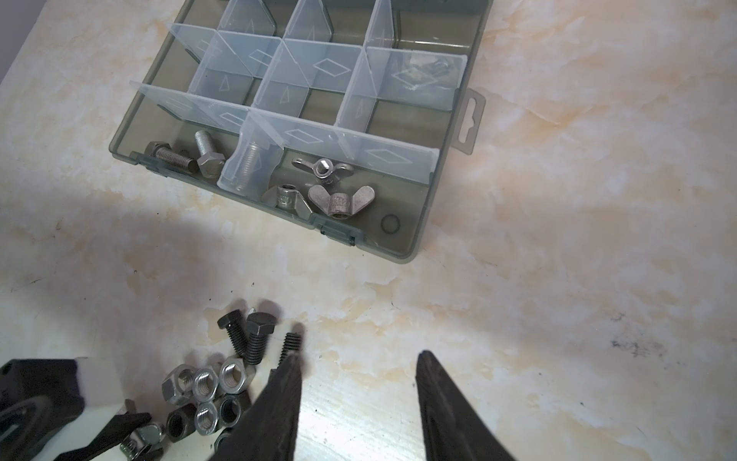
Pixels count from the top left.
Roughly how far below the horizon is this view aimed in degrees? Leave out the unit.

73

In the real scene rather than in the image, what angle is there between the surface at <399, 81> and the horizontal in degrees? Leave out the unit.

88

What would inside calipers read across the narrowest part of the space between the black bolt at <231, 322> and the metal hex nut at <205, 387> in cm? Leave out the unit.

2.1

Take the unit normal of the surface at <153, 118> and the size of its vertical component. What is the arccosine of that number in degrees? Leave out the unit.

89

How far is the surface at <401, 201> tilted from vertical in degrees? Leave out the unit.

88

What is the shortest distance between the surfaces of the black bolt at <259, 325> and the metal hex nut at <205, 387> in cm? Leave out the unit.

2.9

